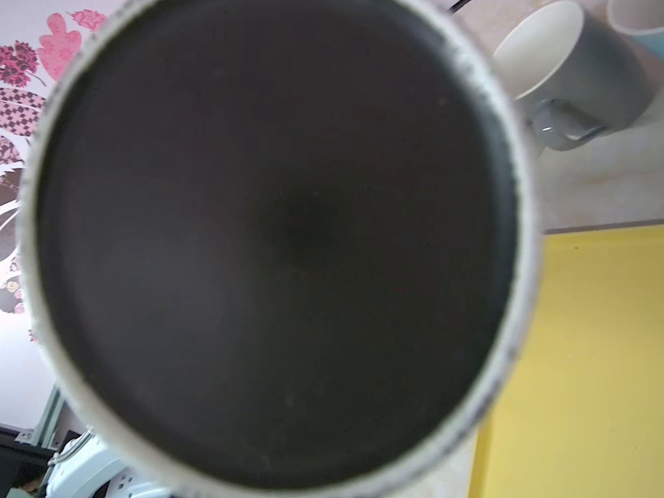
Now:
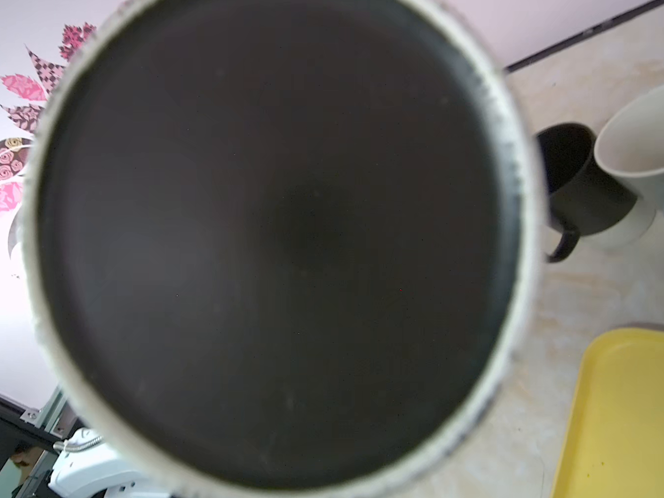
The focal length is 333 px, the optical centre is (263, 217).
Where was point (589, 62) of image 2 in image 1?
[495, 5]
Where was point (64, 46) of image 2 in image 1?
out of view
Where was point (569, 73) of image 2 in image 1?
[480, 19]
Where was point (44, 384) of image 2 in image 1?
[35, 405]
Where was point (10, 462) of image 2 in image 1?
[19, 489]
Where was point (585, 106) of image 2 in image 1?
[494, 47]
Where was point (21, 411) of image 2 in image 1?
[15, 434]
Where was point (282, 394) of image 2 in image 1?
moved
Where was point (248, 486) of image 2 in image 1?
on the gripper
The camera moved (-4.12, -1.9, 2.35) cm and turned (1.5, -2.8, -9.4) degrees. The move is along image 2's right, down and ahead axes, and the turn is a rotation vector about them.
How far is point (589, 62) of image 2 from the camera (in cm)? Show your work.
In image 1: (495, 5)
Lens distortion: small, but non-square pixels can throw off triangulation
Depth ≈ 47.2 cm
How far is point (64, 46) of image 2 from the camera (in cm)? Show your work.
In image 1: out of view, so can't triangulate
Depth ≈ 64.9 cm
